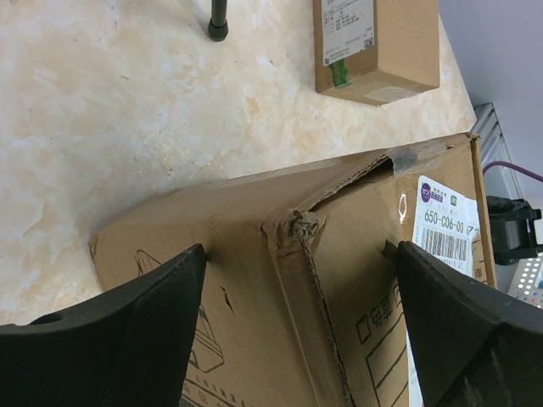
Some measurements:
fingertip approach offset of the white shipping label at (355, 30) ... 0.309 m.
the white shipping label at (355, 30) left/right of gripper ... Right.
